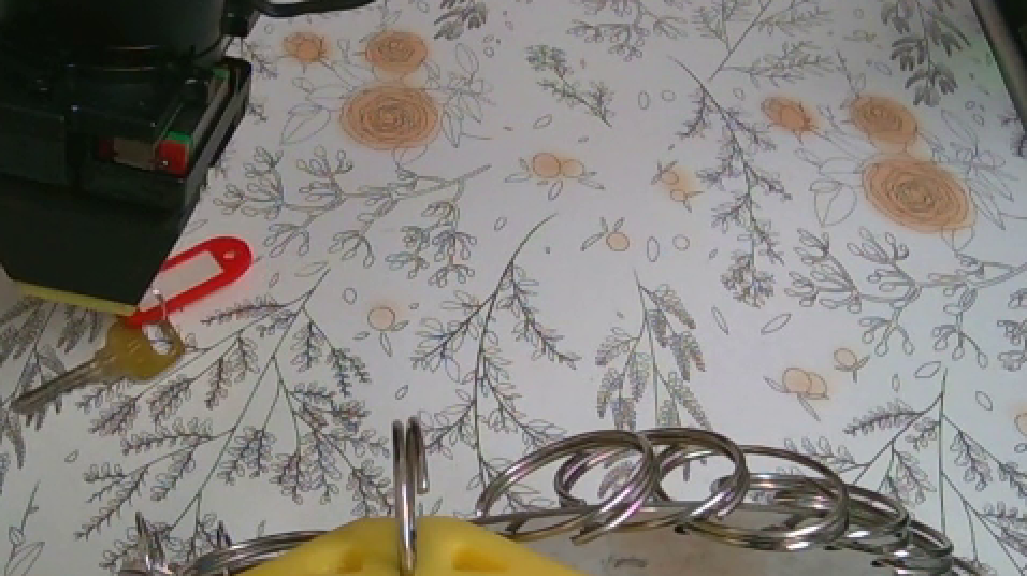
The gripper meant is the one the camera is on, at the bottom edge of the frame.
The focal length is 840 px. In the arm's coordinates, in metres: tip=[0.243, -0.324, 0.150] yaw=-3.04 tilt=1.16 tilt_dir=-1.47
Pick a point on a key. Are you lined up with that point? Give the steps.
Key: at (132, 357)
Where the gripper would land if lowered vertically: below the image
Offset right in the image ≈ -0.085 m
Offset up in the image ≈ 0.112 m
Image right, in the arm's axes = (cos(yaw), sin(yaw)) = (cos(-3.04), sin(-3.04)) = (-0.995, -0.101)
Image up, in the arm's axes = (-sin(yaw), cos(yaw)) = (0.101, -0.995)
Move = offset right × image right + offset up × image up = -0.085 × (-0.995, -0.101) + 0.112 × (0.101, -0.995) = (0.096, -0.103) m
Target = tip + move = (0.243, -0.324) + (0.096, -0.103) = (0.339, -0.427) m
Distance to move = √(0.096² + (-0.103)²) = 0.141 m
Lined up (within 0.02 m)? 0.141 ≥ 0.02, so no
